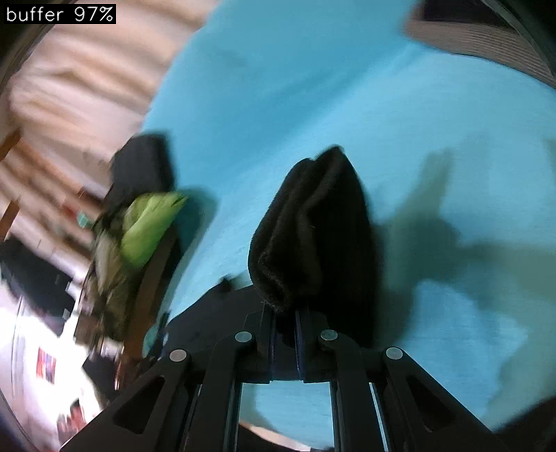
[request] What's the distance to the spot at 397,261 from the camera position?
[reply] Approx. 161 mm.
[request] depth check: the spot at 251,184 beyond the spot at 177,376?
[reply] Yes.
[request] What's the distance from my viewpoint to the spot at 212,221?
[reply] Approx. 712 mm.
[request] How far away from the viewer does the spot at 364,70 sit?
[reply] Approx. 374 mm.
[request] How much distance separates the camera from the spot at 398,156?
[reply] Approx. 213 mm.
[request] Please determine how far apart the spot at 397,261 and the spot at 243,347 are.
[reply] Approx. 143 mm.
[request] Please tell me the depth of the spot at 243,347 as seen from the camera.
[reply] Approx. 73 mm.
